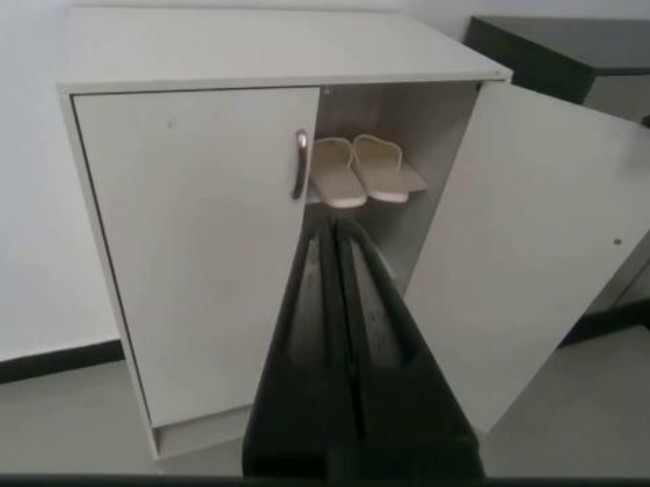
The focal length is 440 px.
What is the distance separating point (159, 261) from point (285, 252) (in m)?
0.18

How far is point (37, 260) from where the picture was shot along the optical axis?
83.1 centimetres

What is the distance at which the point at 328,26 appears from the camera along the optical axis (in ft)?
2.14

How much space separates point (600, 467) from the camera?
1.13 m

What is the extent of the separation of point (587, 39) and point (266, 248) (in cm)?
67.3

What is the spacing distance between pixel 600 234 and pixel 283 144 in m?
0.45

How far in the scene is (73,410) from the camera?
3.184ft

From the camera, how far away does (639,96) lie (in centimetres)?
73.9

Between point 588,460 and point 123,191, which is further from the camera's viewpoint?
point 588,460

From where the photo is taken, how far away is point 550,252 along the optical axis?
67.8cm

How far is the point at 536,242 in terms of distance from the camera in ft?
2.24

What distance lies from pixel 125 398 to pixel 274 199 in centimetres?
72.8

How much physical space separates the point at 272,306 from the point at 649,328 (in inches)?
56.31

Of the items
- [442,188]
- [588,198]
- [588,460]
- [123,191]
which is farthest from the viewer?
[588,460]

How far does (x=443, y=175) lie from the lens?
2.418 ft

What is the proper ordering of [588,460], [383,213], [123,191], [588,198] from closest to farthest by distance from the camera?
[123,191] < [588,198] < [383,213] < [588,460]

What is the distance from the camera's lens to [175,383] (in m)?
0.75

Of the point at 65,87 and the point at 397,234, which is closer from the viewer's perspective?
the point at 65,87

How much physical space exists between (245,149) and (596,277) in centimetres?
53.1

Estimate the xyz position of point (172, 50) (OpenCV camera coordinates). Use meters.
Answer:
(-0.174, -0.220, 0.490)

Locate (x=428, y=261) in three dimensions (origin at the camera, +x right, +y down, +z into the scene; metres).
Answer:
(0.186, 0.033, 0.811)

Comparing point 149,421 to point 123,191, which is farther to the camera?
point 149,421

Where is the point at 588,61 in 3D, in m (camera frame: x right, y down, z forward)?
(0.395, -0.274, 0.686)
